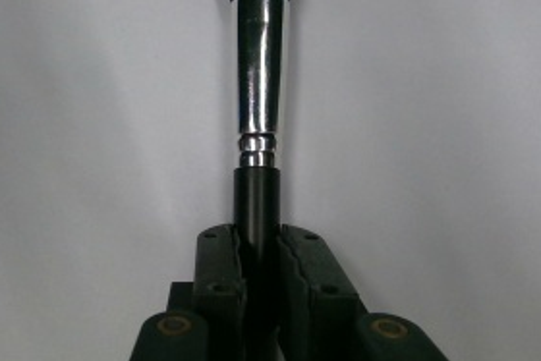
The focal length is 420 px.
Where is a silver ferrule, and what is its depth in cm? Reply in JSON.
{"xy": [261, 139], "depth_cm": 9.5}
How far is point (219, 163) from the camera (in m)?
0.12
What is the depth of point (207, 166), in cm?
11.8
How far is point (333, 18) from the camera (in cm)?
12.1
